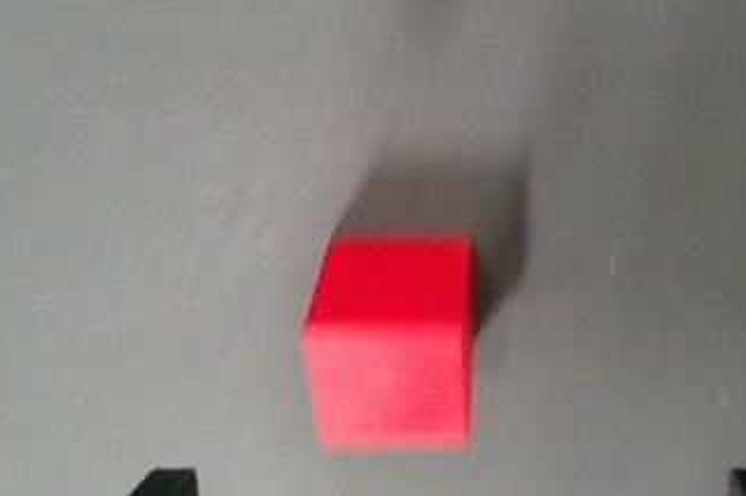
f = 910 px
To fit around the red cube, the fingers should spread 0.036 m.
